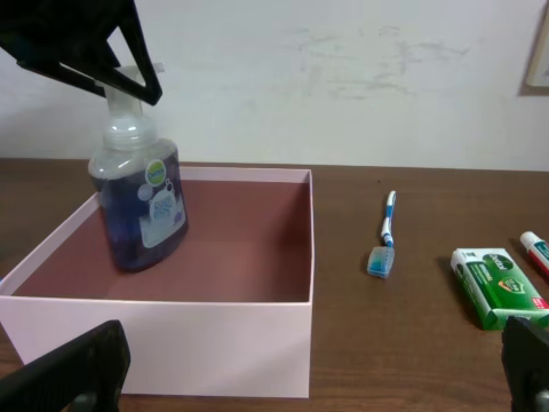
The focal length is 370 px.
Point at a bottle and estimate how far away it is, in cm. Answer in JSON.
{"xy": [134, 164], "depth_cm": 29.4}
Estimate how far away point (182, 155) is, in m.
0.628
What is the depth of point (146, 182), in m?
0.302
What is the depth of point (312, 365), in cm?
28.3
